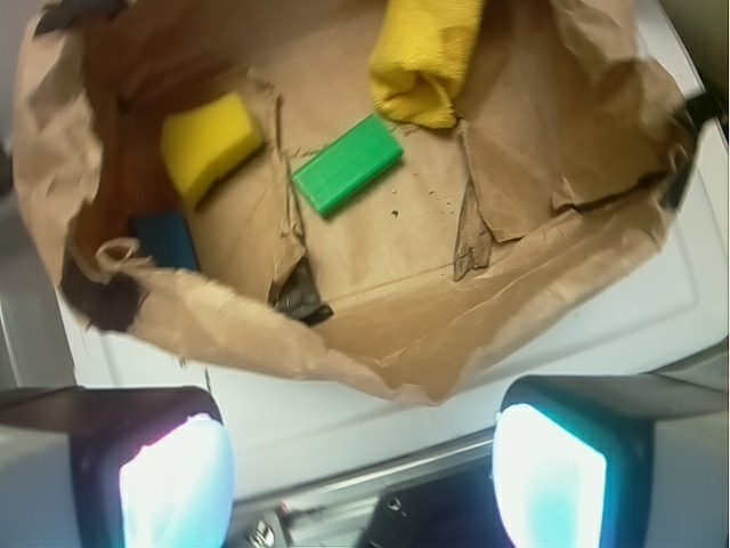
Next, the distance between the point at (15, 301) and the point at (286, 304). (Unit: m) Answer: 0.201 meters
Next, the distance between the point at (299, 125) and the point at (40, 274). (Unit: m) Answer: 0.204 meters
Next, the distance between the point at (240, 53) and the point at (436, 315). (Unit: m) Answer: 0.196 meters
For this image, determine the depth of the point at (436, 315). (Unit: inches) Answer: 8.1 inches
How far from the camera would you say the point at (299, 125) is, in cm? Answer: 22.8 centimeters
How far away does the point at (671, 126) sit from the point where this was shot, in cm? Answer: 10.3 centimeters
